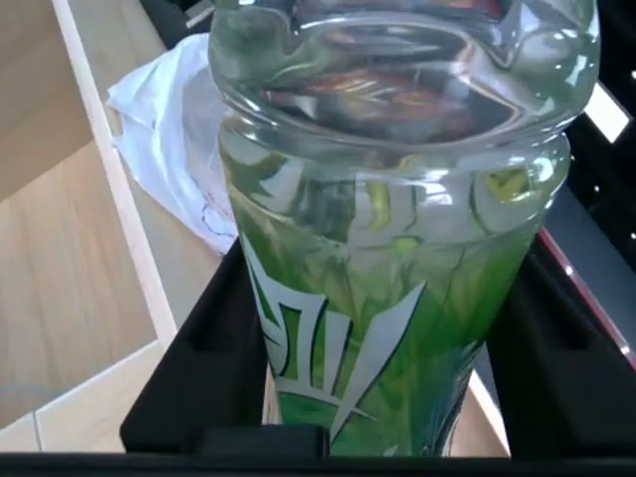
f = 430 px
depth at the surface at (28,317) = 1.128 meters
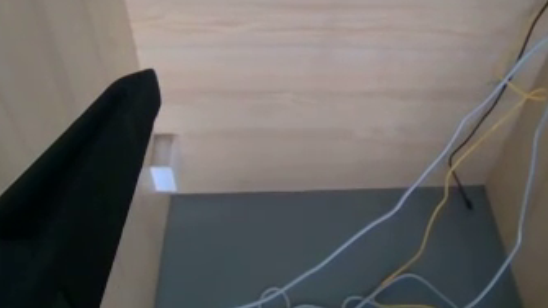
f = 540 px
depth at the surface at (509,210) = 1.106 meters
